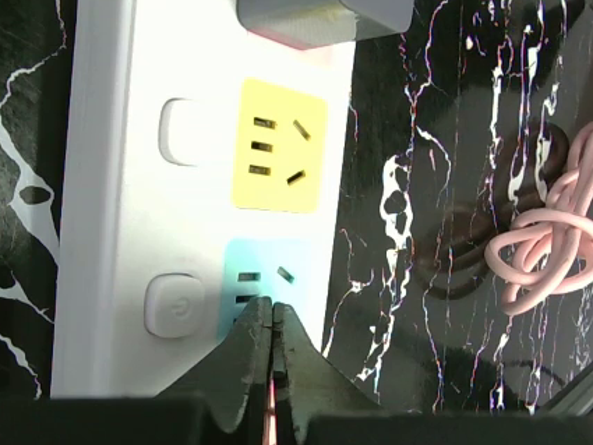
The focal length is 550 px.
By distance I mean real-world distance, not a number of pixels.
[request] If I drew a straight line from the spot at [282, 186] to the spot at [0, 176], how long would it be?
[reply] 7.1 cm.
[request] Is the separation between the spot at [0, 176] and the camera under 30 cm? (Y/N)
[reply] Y.
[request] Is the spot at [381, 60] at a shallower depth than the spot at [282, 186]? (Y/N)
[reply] N.
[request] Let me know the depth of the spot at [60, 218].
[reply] 14.0 cm.
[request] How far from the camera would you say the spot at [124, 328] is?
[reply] 12.3 cm.
